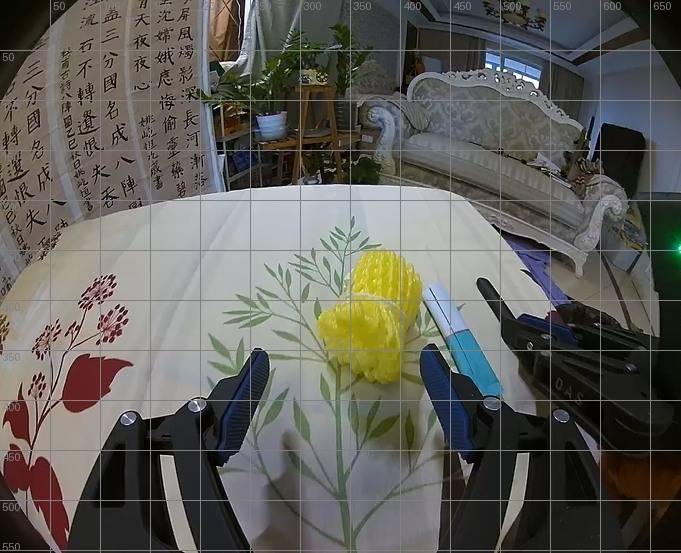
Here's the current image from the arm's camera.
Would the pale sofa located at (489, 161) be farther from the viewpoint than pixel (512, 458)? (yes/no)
Yes
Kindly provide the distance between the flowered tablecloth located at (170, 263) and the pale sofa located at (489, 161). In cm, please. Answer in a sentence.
Going straight from the flowered tablecloth located at (170, 263) to the pale sofa located at (489, 161) covers 161.8 cm.
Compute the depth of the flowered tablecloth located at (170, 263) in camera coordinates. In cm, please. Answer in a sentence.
The distance between the camera and the flowered tablecloth located at (170, 263) comes out to 21.1 cm.
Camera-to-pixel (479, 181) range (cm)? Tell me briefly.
The depth at pixel (479, 181) is 130.1 cm.
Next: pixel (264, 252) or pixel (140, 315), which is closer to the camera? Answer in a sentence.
The nearer to the camera, of pixel (264, 252) and pixel (140, 315), is pixel (140, 315).
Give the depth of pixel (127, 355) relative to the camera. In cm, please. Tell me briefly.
Pixel (127, 355) is at a depth of 13.6 cm.
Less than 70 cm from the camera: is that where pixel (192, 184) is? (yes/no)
No
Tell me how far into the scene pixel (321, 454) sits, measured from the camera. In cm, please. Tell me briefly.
Pixel (321, 454) lies at roughly 11.1 cm from the camera.
